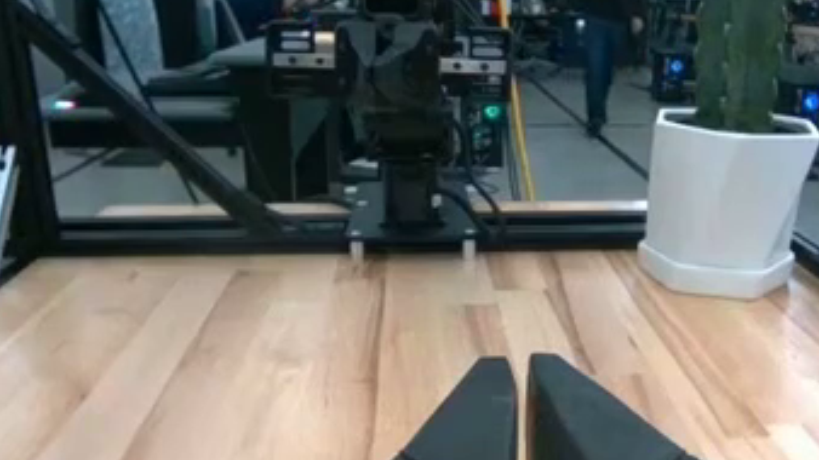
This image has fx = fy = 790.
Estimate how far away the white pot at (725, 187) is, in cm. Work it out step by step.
Physical size ≈ 13.5 cm
Edges: (716, 294), (737, 133)
Size in pixels = sqrt((737 - 716)^2 + (294 - 133)^2) = 162 px
Distance = focal length * physical size / size in pixels = 790 * 13.5 / 162 = 65.8 cm
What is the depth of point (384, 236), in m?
0.750
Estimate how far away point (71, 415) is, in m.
0.477
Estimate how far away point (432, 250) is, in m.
0.772
